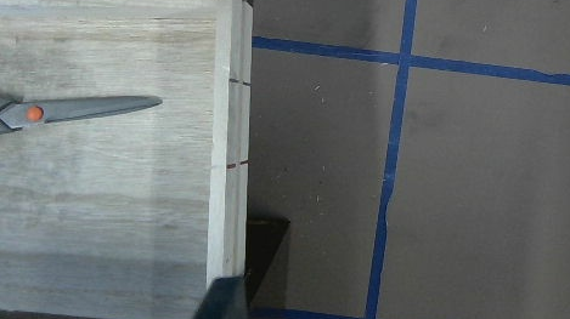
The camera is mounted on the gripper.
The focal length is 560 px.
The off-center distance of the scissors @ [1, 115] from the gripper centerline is 26 cm left.
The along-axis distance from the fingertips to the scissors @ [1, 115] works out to 21 cm.
